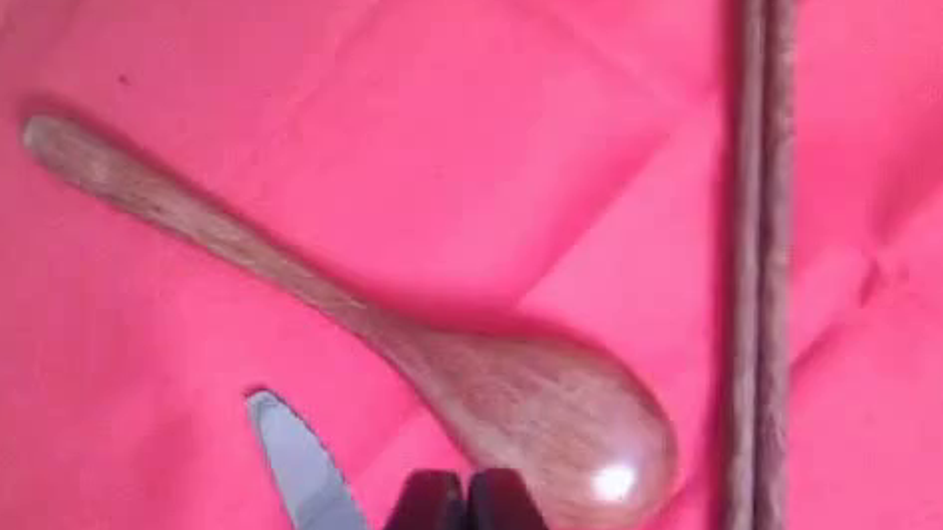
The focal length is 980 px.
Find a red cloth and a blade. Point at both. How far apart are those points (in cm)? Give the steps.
Red cloth: pixel (433, 50), depth ≈ 23.4 cm
Blade: pixel (331, 529), depth ≈ 23.2 cm
Gap across the image ≈ 11.6 cm
Depth gap = 23.4 - 23.2 = 0.2 cm
Distance = √(gap across the image² + depth gap²) = √(11.6² + 0.2²) = 11.6 cm
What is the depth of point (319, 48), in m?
0.24
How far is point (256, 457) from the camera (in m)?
0.24
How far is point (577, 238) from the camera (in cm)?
22.4
